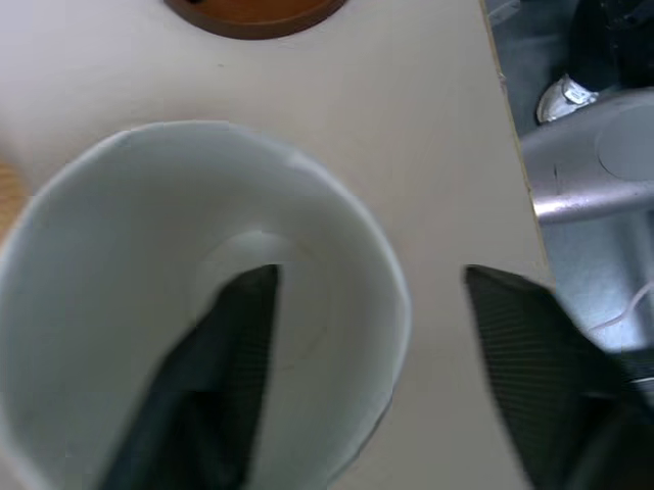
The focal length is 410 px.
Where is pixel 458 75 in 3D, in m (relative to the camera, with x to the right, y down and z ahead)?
(0.059, -0.078, 0.181)

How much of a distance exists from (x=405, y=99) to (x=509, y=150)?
52 mm

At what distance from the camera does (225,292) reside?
0.274 ft

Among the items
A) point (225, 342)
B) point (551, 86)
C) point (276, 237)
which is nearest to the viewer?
point (225, 342)

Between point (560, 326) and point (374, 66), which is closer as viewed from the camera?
point (560, 326)

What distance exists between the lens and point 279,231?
6.16 inches

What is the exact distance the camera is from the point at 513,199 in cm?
17.6

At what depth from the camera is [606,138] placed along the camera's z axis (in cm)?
30.3

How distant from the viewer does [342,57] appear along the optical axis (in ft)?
0.575

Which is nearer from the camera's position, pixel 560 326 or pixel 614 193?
pixel 560 326

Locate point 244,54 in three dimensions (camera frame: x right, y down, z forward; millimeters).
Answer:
(-36, -83, 172)

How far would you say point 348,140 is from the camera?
0.173 m

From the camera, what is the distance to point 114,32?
17.0 centimetres

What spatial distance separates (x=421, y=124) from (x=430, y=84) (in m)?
0.019

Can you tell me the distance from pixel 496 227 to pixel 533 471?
0.388 feet

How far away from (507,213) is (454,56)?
0.075 meters

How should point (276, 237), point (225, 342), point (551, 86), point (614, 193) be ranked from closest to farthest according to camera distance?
point (225, 342)
point (276, 237)
point (614, 193)
point (551, 86)

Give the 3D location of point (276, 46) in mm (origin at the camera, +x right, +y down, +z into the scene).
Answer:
(-22, -87, 173)

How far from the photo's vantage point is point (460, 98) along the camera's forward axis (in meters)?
0.180

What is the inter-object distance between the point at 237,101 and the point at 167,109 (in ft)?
0.097

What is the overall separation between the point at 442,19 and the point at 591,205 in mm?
226

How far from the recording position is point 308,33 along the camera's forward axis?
17.5 centimetres

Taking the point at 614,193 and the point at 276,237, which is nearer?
the point at 276,237
